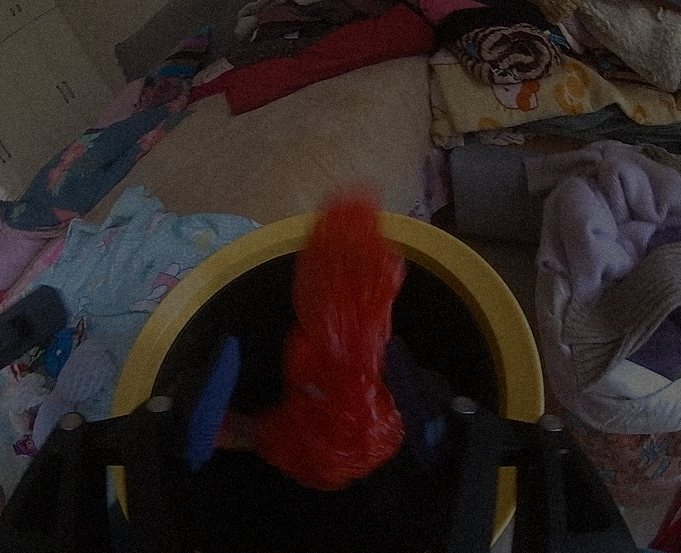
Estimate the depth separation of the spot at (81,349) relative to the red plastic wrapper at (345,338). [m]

0.095 m

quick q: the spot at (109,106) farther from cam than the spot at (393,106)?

yes

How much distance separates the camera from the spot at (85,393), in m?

0.213 m

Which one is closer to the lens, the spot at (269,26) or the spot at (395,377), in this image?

the spot at (395,377)

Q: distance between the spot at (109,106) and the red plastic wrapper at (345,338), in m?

1.697 m

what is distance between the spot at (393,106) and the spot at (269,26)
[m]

0.420 m

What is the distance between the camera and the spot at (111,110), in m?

1.037 m

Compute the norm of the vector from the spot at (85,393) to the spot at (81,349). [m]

0.044 m

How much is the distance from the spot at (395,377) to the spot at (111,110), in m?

1.631 m

